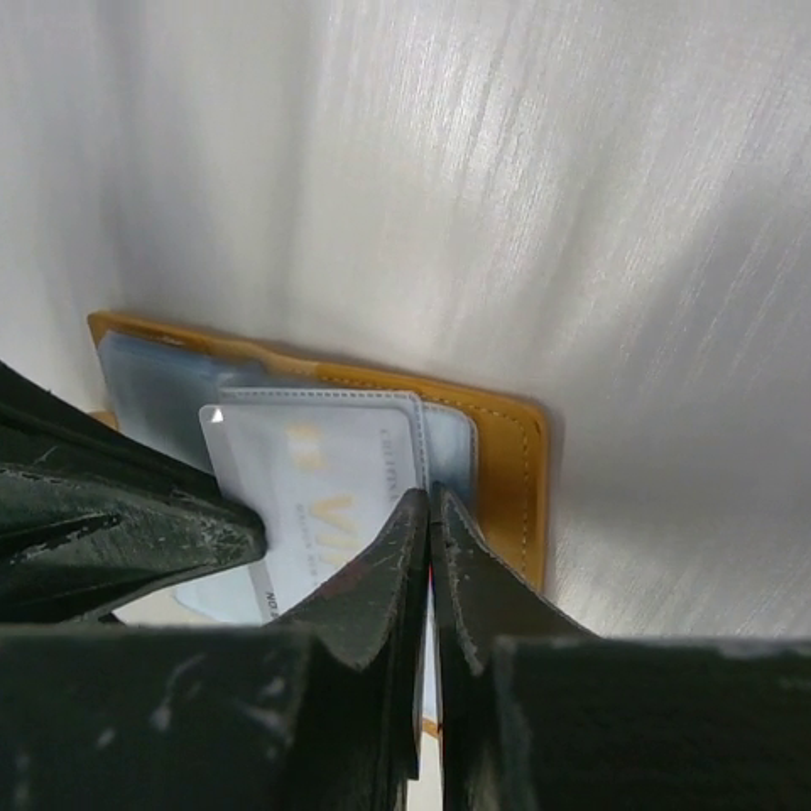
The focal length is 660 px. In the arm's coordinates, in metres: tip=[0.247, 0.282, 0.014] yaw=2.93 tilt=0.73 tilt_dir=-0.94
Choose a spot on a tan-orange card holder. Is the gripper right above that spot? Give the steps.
Tan-orange card holder: at (511, 426)
Where the gripper would land: (445, 491)
Error right in the image ~ 0.017 m
Error up in the image ~ 0.022 m
Image right, in the arm's axes = (cos(yaw), sin(yaw)) = (cos(2.93), sin(2.93)) = (-0.978, 0.210)
Image up, in the arm's axes = (-sin(yaw), cos(yaw)) = (-0.210, -0.978)
Move = error right * image right + error up * image up = 0.017 * (-0.978, 0.210) + 0.022 * (-0.210, -0.978) = (-0.021, -0.018) m
New position = tip + move = (0.247, 0.282) + (-0.021, -0.018) = (0.226, 0.264) m
Distance to move = sqrt((-0.021)**2 + (-0.018)**2) = 0.028 m
Lined up (within 0.02 m)? 0.028 >= 0.02, so no
